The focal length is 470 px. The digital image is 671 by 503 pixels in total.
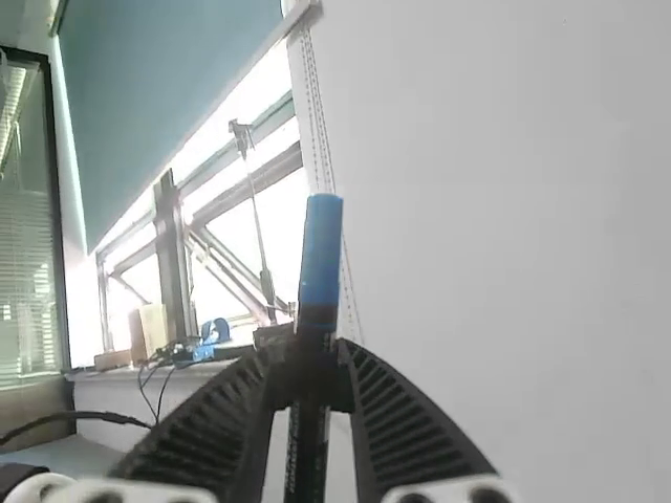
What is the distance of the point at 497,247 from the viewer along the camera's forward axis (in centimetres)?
55.4

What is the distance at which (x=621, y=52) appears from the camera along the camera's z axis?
0.444 m

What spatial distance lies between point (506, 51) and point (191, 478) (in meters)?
0.558

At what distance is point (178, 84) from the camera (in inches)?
48.09

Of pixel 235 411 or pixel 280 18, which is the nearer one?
pixel 235 411

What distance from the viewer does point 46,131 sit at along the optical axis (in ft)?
8.042

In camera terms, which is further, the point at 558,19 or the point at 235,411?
the point at 558,19

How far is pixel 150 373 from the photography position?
4.656 feet

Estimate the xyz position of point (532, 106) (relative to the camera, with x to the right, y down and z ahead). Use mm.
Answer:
(202, -157, 513)

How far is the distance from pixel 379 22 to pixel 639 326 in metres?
0.507

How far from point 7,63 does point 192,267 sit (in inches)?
72.15

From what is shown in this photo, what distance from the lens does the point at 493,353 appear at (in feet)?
1.864

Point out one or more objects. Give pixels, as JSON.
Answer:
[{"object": "pen", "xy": [318, 252]}]

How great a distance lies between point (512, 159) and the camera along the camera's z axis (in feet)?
1.752

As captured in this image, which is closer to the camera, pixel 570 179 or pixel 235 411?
pixel 235 411

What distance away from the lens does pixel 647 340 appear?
1.446 ft

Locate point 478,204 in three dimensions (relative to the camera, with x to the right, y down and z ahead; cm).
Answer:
(16.1, -5.7, 57.1)

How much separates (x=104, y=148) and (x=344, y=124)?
4.336 ft
